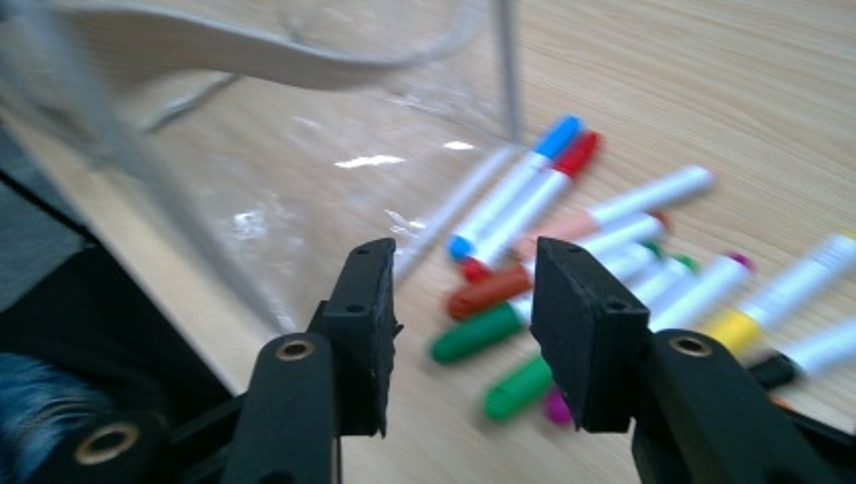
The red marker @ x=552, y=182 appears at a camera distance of 26 cm.
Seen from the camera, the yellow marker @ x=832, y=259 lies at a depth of 23 cm.
